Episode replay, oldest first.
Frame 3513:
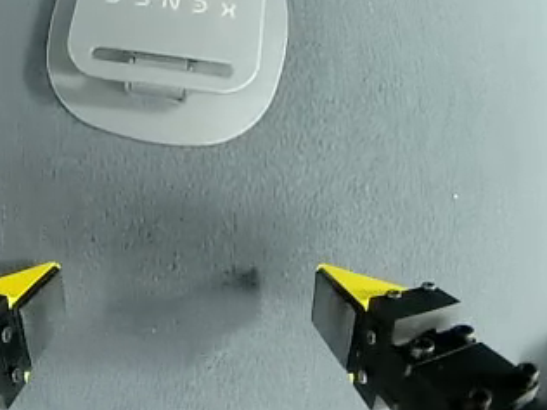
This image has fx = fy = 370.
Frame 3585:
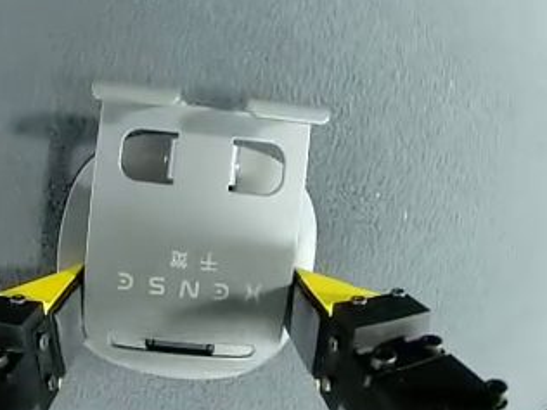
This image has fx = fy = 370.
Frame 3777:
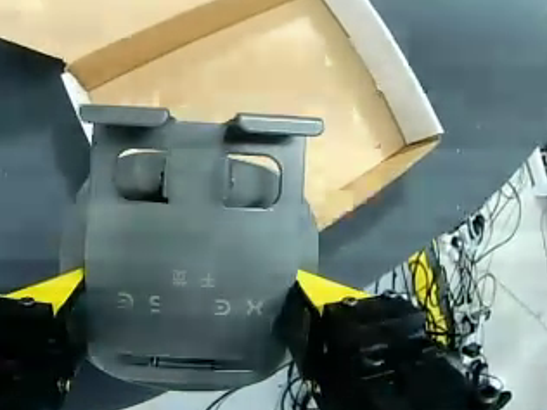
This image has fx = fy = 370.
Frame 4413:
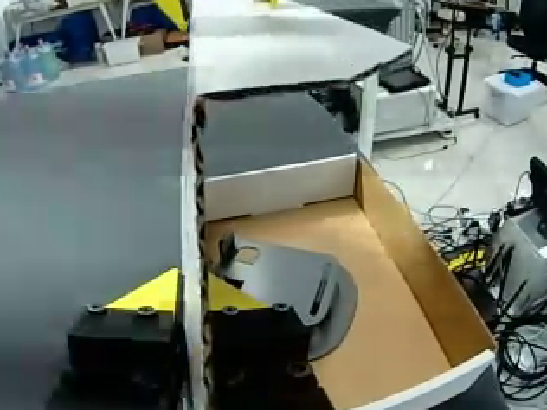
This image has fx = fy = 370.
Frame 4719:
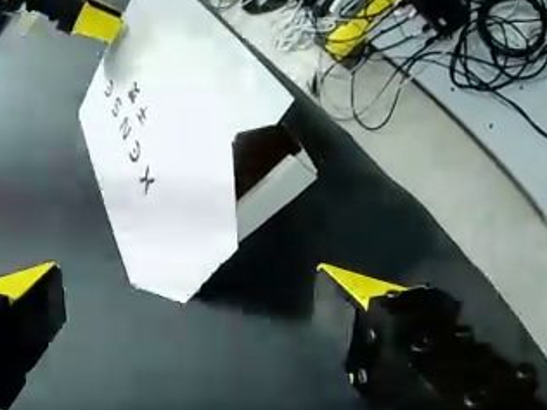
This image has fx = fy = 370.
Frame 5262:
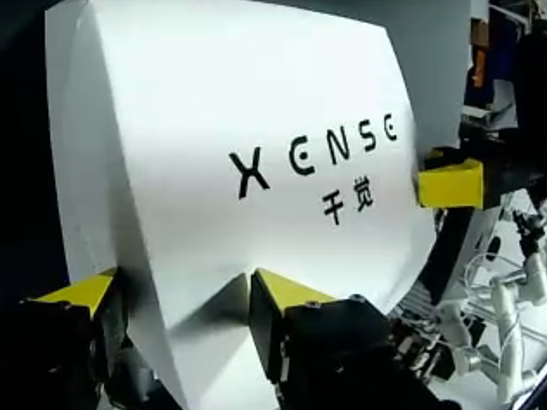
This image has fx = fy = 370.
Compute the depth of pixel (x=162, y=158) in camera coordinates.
~9.3 cm

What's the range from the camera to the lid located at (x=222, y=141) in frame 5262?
~10.6 cm

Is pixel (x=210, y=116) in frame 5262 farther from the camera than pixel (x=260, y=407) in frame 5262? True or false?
false

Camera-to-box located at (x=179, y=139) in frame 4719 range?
~20.5 cm

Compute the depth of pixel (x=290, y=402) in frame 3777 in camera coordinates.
~93.2 cm

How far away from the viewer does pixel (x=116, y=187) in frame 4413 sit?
~33.0 cm

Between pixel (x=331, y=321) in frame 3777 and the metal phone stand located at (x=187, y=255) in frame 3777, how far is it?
~3.9 cm

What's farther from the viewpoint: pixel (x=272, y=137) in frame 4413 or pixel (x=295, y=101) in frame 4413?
pixel (x=295, y=101) in frame 4413

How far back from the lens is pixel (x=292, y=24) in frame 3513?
~12.2 cm

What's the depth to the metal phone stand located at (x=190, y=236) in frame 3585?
~9.5 cm

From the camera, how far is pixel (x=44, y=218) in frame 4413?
~28.9 cm

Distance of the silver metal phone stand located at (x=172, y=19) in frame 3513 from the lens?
~9.4 cm

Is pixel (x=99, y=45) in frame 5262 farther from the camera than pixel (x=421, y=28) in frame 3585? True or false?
false

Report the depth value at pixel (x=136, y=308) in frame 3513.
~11.9 cm

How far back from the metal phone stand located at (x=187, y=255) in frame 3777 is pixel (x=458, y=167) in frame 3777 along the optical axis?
~18.9 cm

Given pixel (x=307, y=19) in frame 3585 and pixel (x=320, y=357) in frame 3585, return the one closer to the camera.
pixel (x=320, y=357) in frame 3585

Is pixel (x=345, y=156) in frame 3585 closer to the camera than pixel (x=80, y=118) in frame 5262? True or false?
false

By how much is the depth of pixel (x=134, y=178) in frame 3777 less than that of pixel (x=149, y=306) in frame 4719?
18.6 cm

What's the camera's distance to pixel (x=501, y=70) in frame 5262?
~348.8 cm

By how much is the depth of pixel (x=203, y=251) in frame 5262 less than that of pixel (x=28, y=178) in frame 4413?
23.9 cm

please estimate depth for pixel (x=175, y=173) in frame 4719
~20.6 cm

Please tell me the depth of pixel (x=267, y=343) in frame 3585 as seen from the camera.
~10.7 cm

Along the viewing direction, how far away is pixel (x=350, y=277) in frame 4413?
~22.8 cm

